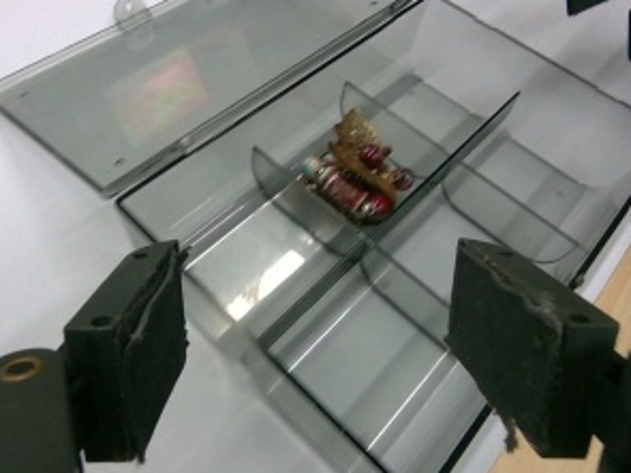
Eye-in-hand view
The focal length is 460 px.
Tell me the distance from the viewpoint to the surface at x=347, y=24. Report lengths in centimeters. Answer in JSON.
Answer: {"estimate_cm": 28.3}
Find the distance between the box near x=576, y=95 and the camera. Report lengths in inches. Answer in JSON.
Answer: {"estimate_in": 8.3}
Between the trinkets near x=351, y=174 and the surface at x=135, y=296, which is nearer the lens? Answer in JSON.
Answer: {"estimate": "surface at x=135, y=296"}
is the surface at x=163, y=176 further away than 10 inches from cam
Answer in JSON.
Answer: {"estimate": false}
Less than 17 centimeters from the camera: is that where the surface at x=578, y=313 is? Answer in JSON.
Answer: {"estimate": true}
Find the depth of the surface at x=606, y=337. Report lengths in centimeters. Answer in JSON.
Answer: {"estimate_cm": 6.7}
